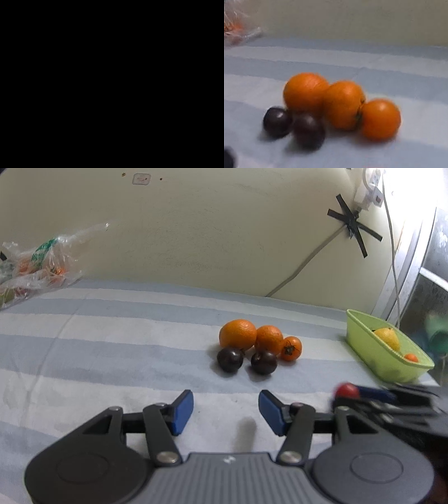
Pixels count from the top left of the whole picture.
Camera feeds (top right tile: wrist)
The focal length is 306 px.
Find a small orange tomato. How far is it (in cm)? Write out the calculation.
Location: (380, 119)
Opposite edges: (380, 98), (380, 142)
Apparent size = 142 − 98 = 44 px
Real size ≈ 3.1 cm
Depth = focal length × real size ÷ apparent size = 306 × 3.1 ÷ 44 = 21.6 cm
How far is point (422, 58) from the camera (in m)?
0.378
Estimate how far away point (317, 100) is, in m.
0.234
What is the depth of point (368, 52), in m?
0.410
